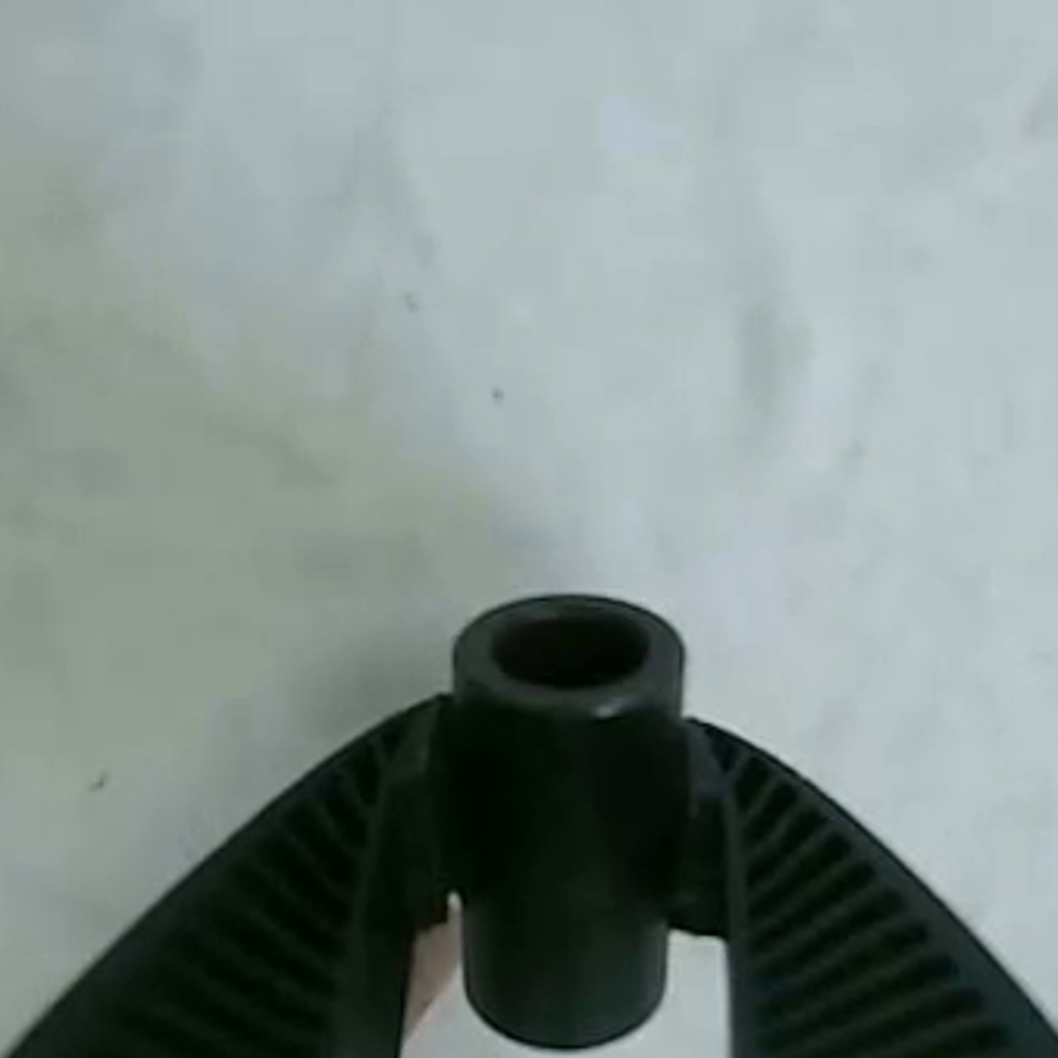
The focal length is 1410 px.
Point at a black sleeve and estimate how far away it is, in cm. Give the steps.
Position in the image: (564, 846)
Endpoints: (564, 596), (564, 1050)
Apparent size = 1050 - 596 = 454 px
Physical size ≈ 4.1 cm
Distance from the camera = focal length * physical size / apparent size = 1410 * 4.1 / 454 = 12.7 cm
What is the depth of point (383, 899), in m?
0.109
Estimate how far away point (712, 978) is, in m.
0.151
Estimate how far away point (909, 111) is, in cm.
13.7
